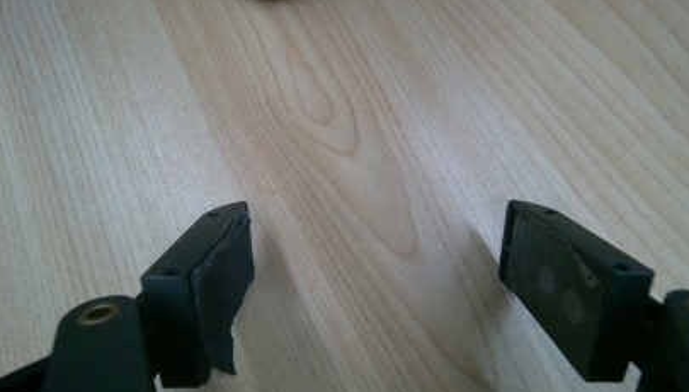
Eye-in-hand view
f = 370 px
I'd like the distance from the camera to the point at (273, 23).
13.4 cm
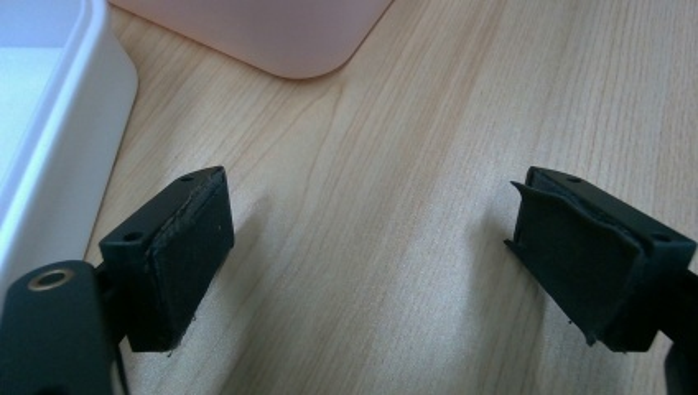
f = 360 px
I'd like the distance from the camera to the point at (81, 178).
9.7 cm
